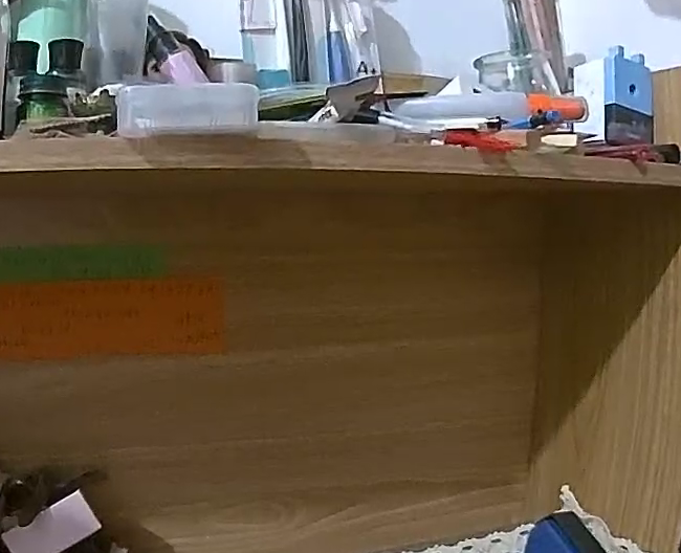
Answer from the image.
The nearer to the camera, of the point at (250, 107) and the point at (387, 58), is the point at (250, 107).
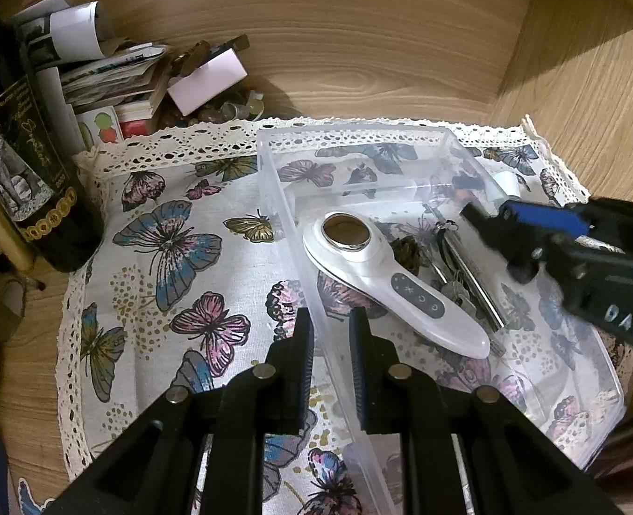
The nearer to the camera, of the point at (507, 201) and the point at (145, 281), is the point at (507, 201).
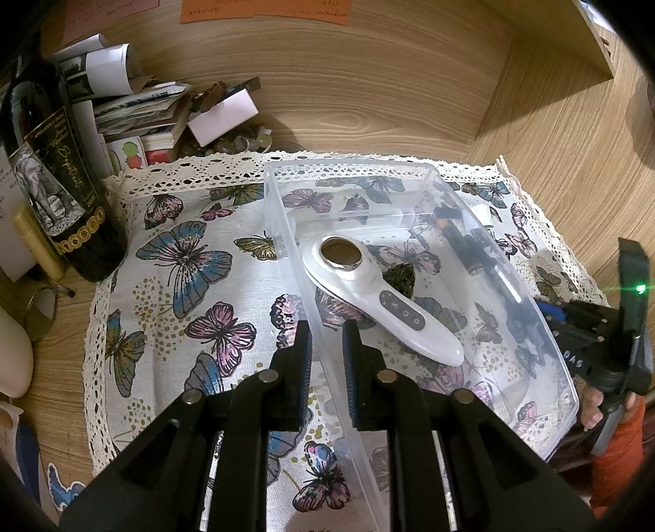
The nearer to the camera, of the point at (422, 352) and the point at (446, 262), is the point at (422, 352).
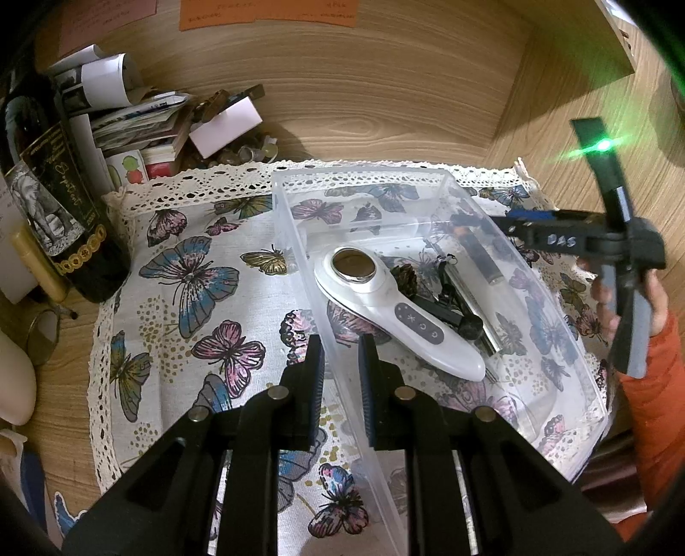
The nearer to the camera, of the point at (504, 235) and the point at (251, 254), is the point at (504, 235).
